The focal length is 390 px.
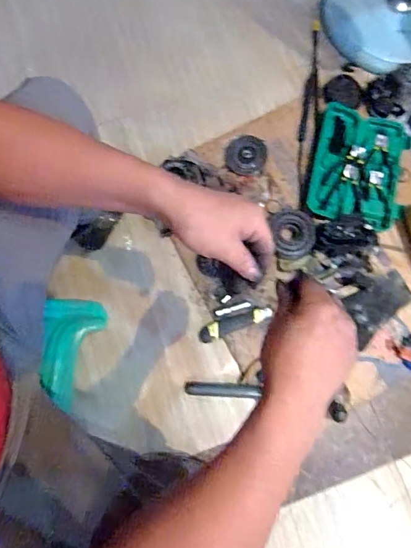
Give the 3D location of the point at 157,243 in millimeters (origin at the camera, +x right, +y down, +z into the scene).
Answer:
(-112, -73, 897)

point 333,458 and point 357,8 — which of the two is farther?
point 357,8

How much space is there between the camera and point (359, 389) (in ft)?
2.787

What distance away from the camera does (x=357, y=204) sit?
0.898 meters

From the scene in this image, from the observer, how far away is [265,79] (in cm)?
99.4

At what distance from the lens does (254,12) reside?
1021 mm

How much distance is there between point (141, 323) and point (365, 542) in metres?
0.631

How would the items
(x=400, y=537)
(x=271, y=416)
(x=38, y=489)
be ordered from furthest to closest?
(x=400, y=537) > (x=38, y=489) > (x=271, y=416)

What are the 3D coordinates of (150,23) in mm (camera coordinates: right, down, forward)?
(-165, -747, 1097)

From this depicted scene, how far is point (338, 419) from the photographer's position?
0.813 meters

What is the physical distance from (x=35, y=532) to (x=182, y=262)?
0.576m

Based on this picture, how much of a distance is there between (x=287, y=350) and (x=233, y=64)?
0.960 meters

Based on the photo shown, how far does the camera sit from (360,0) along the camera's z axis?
1001mm

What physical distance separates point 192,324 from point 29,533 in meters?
0.518

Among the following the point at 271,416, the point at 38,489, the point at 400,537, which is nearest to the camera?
the point at 271,416

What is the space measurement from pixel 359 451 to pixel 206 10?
120.7cm

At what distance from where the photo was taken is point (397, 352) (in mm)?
850

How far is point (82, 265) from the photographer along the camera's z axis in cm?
89.3

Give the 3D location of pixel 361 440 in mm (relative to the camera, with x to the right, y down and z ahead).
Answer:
(329, 346, 841)

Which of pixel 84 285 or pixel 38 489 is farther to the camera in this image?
pixel 84 285

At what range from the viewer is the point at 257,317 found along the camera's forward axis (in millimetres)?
860

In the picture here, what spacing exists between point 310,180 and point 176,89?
49.4 cm
